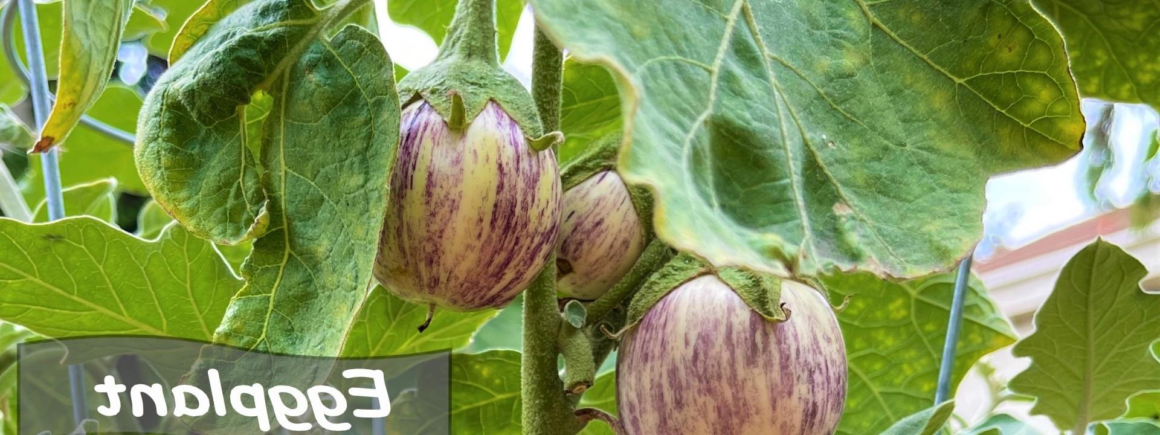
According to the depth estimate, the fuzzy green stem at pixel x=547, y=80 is 0.709 meters from the camera.
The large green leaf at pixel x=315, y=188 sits 0.646 meters from the camera.
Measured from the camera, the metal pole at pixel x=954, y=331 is 0.843 meters away.
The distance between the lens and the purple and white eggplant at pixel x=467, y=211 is 0.632 meters.
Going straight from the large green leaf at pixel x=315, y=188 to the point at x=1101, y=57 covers 0.432 meters.
